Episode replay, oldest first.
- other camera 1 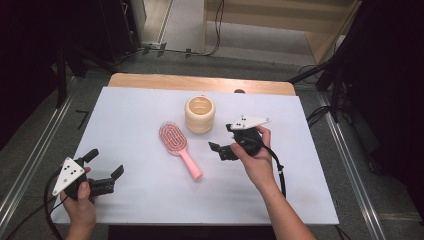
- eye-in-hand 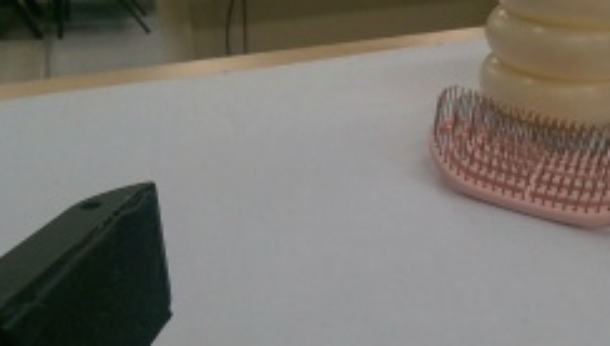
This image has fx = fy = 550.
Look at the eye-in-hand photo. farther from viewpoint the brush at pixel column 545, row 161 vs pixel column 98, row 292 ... The brush at pixel column 545, row 161
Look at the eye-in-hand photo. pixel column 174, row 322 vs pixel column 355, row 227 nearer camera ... Pixel column 174, row 322
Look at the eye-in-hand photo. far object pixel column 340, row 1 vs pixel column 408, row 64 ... Pixel column 340, row 1
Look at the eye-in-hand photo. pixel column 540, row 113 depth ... 32.6 cm
